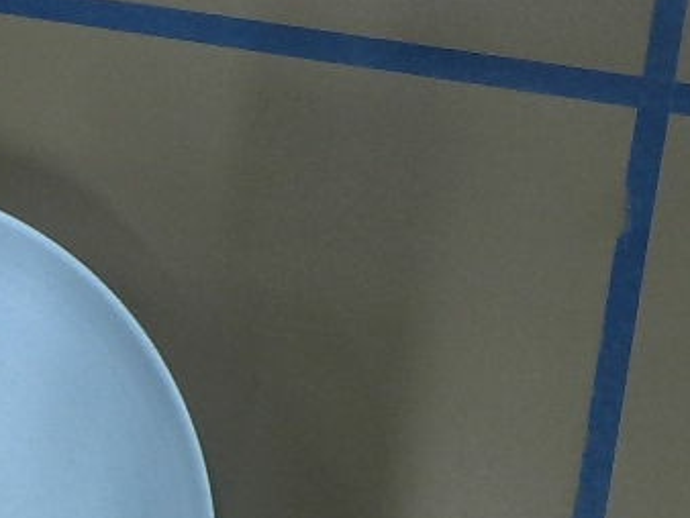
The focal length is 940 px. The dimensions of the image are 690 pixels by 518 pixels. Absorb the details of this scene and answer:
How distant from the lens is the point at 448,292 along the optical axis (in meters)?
0.302

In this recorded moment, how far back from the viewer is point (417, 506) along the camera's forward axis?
30.7 cm

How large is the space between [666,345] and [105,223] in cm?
18.5

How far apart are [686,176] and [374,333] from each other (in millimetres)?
111

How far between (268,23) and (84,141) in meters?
0.072

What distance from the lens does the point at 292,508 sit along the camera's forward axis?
312 millimetres

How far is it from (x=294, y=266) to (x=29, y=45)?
0.376ft

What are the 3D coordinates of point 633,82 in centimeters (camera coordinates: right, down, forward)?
(9.1, -5.6, 29.3)

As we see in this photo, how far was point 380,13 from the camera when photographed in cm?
30.0

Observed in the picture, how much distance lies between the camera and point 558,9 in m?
0.294

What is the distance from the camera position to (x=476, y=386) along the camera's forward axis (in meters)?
0.303

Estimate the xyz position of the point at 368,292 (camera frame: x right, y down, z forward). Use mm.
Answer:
(8, 11, 305)

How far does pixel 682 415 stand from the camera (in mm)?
297

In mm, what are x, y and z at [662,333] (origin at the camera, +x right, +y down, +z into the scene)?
(100, 23, 297)

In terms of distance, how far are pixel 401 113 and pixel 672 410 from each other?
5.00 inches

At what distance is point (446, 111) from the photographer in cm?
29.9

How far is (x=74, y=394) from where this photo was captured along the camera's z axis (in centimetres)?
31.0
